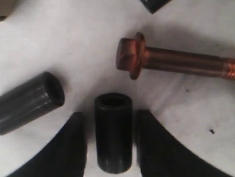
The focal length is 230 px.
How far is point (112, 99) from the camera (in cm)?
11.4
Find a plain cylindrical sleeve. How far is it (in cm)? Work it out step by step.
Location: (113, 132)
Edges: (113, 93), (113, 173)
Size in pixels = 173 - 93 = 80 px
Physical size ≈ 3.7 cm
Depth = focal length × physical size / size in pixels = 230 × 3.7 / 80 = 10.6 cm
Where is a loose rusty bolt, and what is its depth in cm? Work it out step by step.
Location: (179, 61)
Edges: (116, 55), (234, 58)
Size in pixels = √((234 - 116)² + (58 - 55)²) = 118 px
Physical size ≈ 5.4 cm
Depth = focal length × physical size / size in pixels = 230 × 5.4 / 118 = 10.5 cm
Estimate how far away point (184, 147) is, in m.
0.082
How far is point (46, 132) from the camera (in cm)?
12.7
